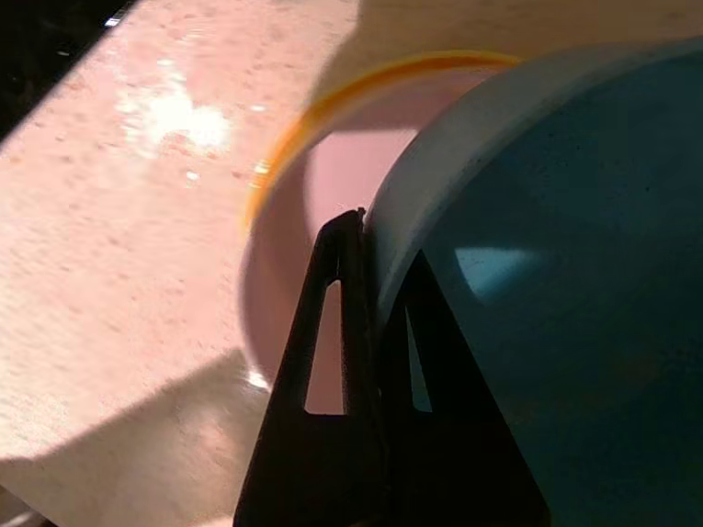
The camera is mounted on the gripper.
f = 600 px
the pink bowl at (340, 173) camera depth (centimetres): 22
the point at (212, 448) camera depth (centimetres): 29
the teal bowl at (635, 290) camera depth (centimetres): 16
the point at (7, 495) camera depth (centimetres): 31
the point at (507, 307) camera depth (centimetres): 17
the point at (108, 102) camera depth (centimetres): 21
